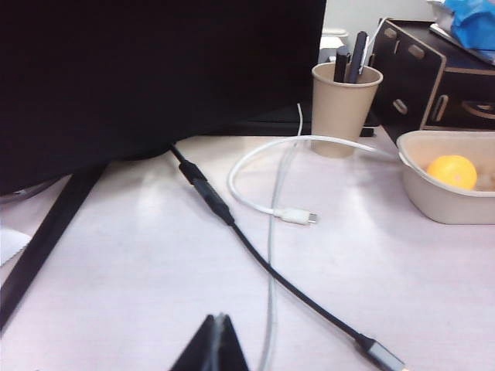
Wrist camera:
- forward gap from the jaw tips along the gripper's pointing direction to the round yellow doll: 23cm
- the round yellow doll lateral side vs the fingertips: right
